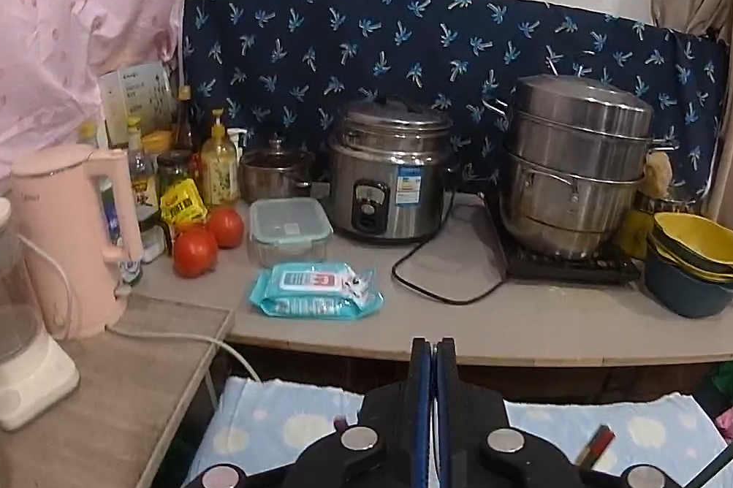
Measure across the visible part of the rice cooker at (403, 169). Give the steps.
Actual span ≈ 22.7 cm
Endpoints: (330, 167), (446, 171)
Span in the image = √((446 - 330)² + (171 - 167)²) = 116 px
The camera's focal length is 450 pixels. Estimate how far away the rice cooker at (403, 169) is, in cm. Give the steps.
Distance from the camera = focal length · actual span / span in the image = 450 · 22.7 / 116 = 88.1 cm
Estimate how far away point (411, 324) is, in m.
0.672
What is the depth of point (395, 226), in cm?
86.2
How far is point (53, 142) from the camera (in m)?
0.576
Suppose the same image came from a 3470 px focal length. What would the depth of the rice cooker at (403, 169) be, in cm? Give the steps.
Distance from the camera = focal length · actual span / span in the image = 3470 · 22.7 / 116 = 679.0 cm
